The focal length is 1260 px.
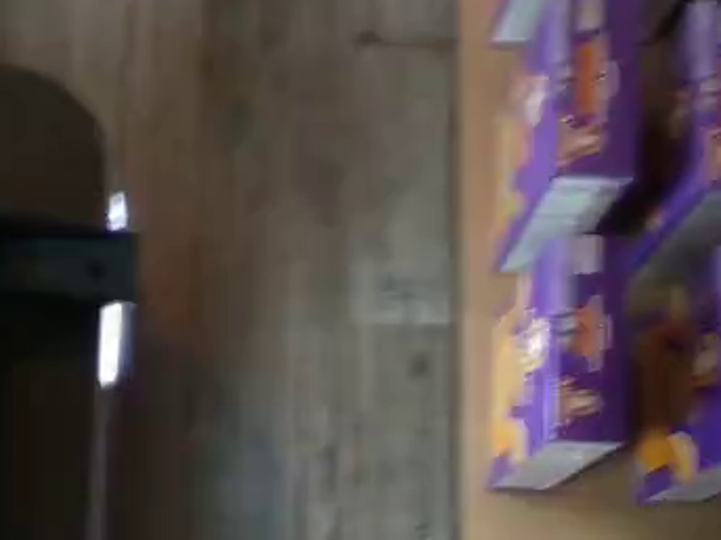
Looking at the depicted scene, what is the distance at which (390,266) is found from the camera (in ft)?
3.689

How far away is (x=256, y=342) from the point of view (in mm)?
1090

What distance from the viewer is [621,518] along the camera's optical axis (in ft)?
3.238

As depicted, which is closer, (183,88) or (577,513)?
(577,513)

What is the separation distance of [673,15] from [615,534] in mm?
436

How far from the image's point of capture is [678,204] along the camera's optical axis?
0.912 m

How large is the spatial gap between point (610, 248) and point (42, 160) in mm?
367

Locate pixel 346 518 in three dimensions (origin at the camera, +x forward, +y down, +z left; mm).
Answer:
(1044, 207, 11)

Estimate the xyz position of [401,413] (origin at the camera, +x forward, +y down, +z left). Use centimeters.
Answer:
(107.9, 12.3, -3.5)

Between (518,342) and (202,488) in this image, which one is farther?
(202,488)

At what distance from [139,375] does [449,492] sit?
28.2 centimetres

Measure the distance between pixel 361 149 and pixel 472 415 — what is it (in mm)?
290

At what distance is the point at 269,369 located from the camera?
1.083 m

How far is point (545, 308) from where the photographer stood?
0.838m

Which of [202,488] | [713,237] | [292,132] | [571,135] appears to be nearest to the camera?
[571,135]

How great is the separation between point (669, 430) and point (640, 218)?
173 millimetres

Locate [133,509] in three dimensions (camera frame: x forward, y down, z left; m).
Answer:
(1.030, 0.198, 0.188)

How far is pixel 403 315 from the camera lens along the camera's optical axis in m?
1.110

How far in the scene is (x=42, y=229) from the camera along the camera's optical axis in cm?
70.7

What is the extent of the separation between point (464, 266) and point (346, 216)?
136 mm

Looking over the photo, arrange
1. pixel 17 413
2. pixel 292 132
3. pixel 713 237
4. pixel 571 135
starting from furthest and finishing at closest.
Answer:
1. pixel 292 132
2. pixel 713 237
3. pixel 571 135
4. pixel 17 413

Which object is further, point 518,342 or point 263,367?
point 263,367

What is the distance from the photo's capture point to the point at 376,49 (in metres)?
1.198
